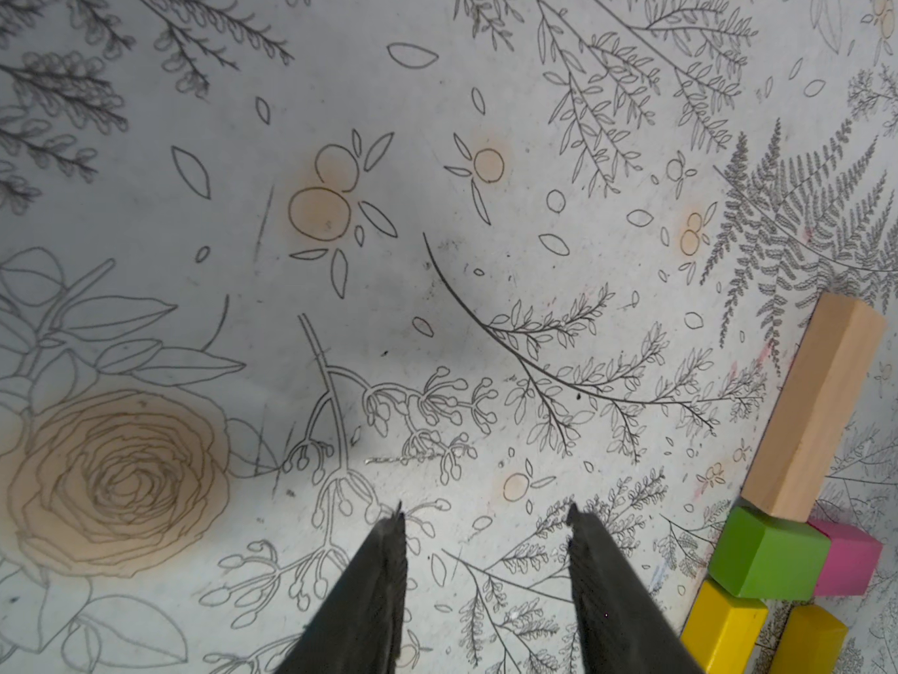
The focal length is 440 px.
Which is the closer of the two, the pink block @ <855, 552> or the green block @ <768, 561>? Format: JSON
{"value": "green block"}
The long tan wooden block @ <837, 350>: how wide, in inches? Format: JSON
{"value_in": 1.1}
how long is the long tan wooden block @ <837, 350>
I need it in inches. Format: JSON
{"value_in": 3.4}
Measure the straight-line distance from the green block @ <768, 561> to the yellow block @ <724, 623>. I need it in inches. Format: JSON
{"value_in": 1.2}
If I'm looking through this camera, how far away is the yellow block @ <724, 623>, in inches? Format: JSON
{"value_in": 7.1}
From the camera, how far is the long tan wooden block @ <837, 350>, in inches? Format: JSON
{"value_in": 6.9}
